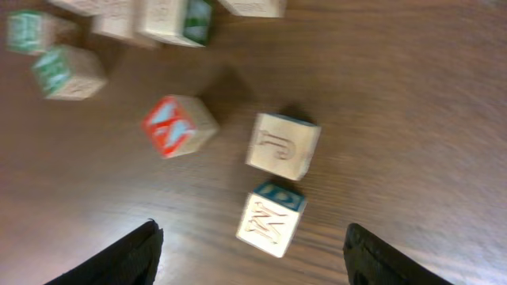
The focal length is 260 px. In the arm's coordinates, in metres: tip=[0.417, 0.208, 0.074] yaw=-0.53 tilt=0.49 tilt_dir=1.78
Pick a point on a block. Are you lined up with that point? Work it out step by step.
Block: pixel (275, 205)
Where the gripper would land: (291, 187)
Offset right in the image ≈ -0.005 m
Offset up in the image ≈ -0.005 m
Image right, in the arm's axes = (cos(yaw), sin(yaw)) = (cos(-0.53), sin(-0.53)) = (0.863, -0.506)
Image up, in the arm's axes = (-sin(yaw), cos(yaw)) = (0.506, 0.863)
Move = offset right × image right + offset up × image up = -0.005 × (0.863, -0.506) + (-0.005) × (0.506, 0.863) = (-0.007, -0.002) m
New position = tip + move = (0.417, 0.208) + (-0.007, -0.002) = (0.410, 0.206) m
Length of the move = √((-0.007)² + (-0.002)²) = 0.007 m
Lined up (within 0.02 m)? 0.007 < 0.02, so yes
